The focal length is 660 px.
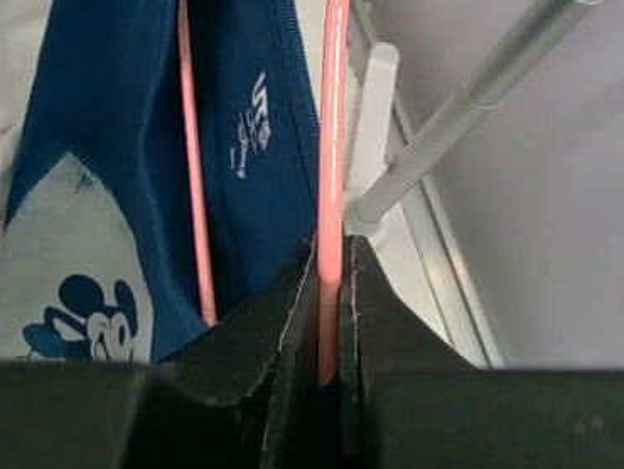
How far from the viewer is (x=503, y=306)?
0.623 metres

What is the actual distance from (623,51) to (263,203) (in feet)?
1.183

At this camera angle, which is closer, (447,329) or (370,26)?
(447,329)

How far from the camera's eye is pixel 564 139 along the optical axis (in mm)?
500

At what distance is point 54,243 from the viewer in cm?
32.9

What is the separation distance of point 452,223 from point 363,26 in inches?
9.05

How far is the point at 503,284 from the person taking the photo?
61.6cm

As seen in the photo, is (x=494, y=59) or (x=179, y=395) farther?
(x=494, y=59)

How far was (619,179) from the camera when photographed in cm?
46.1

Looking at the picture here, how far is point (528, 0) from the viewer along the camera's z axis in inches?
19.60

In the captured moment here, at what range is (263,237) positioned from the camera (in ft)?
0.584

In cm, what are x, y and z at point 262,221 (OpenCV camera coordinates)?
(-1.3, -0.4, 17.8)

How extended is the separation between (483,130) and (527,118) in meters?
0.060

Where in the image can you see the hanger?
[329, 100]

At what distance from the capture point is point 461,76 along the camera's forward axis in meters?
0.600

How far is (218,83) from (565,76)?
1.226 ft

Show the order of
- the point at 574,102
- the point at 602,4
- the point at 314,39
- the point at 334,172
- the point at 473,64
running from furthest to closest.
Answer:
the point at 314,39
the point at 473,64
the point at 574,102
the point at 602,4
the point at 334,172

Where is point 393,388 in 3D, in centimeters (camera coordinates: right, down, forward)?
(0.4, 0.8, 3.5)
